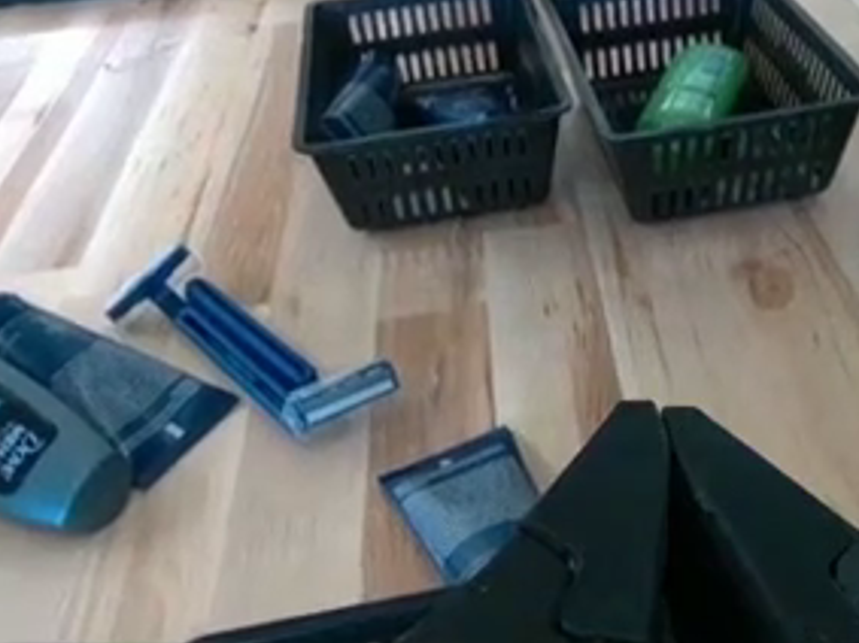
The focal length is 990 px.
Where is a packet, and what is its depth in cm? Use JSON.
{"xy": [456, 498], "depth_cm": 29.4}
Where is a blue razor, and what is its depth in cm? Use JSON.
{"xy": [247, 335], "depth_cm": 36.6}
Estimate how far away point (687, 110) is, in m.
0.443
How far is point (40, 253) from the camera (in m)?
0.441
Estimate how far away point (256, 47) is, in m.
0.597
